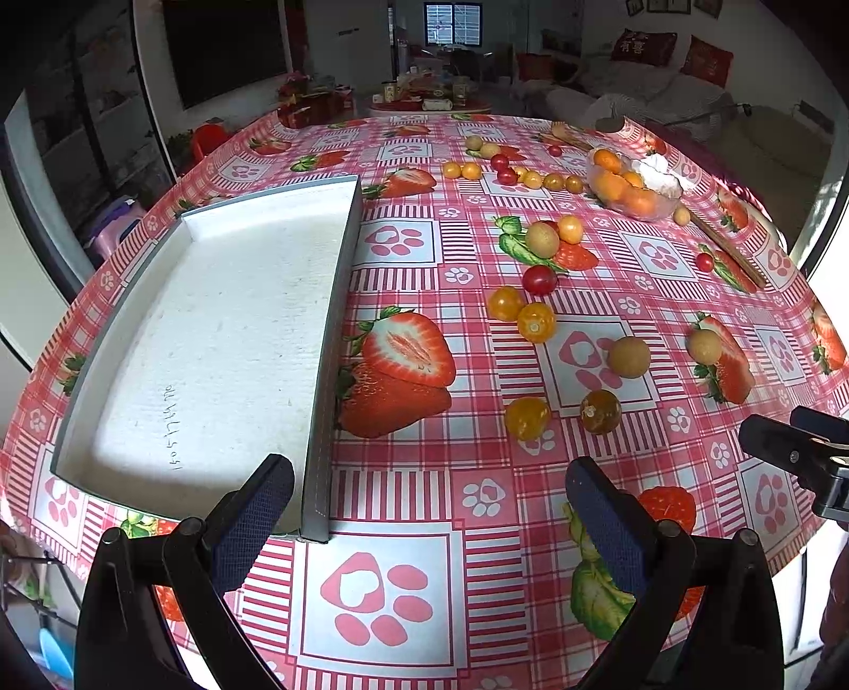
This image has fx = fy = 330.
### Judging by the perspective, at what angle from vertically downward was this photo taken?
about 38°

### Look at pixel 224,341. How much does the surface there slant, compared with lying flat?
about 1°

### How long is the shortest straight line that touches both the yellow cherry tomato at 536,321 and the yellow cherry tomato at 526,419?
about 4.3 cm

